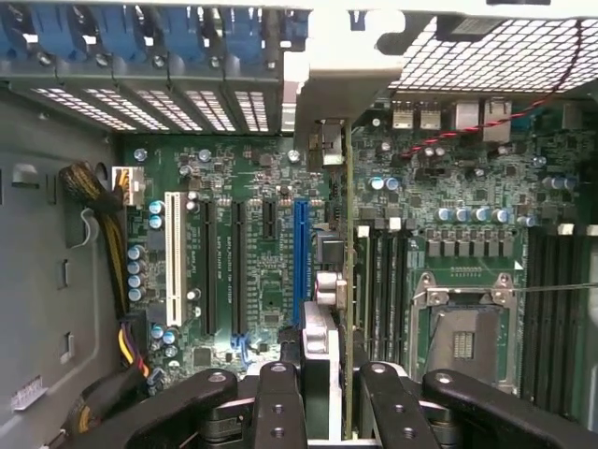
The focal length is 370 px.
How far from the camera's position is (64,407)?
0.610 feet

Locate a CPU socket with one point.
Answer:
[468,327]

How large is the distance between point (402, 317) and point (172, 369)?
162 mm

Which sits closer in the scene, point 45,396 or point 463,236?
point 45,396

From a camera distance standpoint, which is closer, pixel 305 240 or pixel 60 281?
pixel 60 281

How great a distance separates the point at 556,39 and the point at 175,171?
21.2cm

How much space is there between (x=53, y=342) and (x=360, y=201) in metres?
0.192

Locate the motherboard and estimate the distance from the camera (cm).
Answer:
[234,187], 24.6 cm

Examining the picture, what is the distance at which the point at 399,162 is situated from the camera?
24.4cm

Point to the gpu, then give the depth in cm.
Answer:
[323, 341], 12.2 cm

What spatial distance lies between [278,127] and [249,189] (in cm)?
4.7

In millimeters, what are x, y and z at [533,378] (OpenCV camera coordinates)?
(170, 108, 263)

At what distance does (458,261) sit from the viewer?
0.838 ft

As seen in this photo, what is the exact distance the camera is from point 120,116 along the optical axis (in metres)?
0.193

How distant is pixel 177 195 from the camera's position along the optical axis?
0.759ft

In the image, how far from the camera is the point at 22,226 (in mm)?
157

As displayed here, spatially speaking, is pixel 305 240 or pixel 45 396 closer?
pixel 45 396

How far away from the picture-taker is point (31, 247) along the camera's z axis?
6.38 inches

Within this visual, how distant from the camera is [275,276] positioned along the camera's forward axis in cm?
25.0

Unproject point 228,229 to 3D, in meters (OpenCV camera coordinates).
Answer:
(-0.047, 0.000, 0.247)
